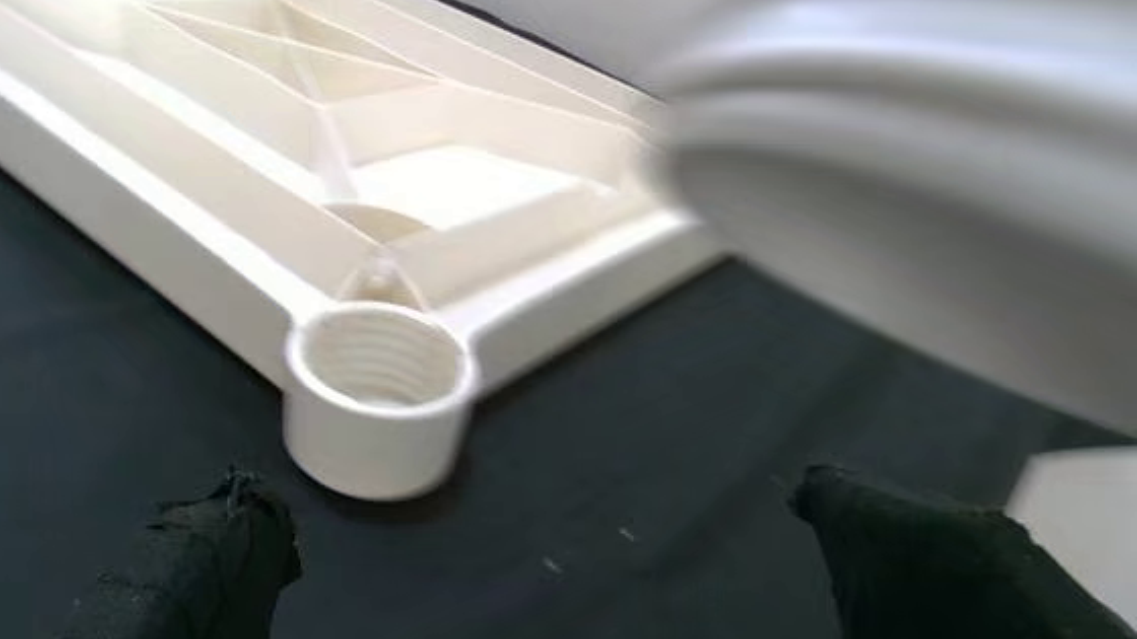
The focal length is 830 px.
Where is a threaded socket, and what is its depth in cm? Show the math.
Position in the image: (376, 384)
Edges: (378, 500), (384, 305)
Apparent size = sqrt((384 - 378)^2 + (500 - 305)^2) = 195 px
Actual size: about 5.7 cm
Distance from the camera = focal length * actual size / apparent size = 830 * 5.7 / 195 = 24.3 cm
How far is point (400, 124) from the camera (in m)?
0.41
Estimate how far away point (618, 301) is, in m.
0.33
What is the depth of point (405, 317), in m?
0.24
